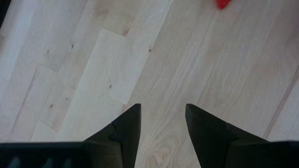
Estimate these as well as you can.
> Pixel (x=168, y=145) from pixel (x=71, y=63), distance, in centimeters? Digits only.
21.0
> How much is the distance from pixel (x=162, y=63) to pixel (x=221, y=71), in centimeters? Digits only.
8.3
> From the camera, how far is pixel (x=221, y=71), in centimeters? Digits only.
21.0
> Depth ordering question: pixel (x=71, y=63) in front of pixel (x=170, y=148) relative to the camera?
no
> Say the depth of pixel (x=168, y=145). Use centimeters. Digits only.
22.2
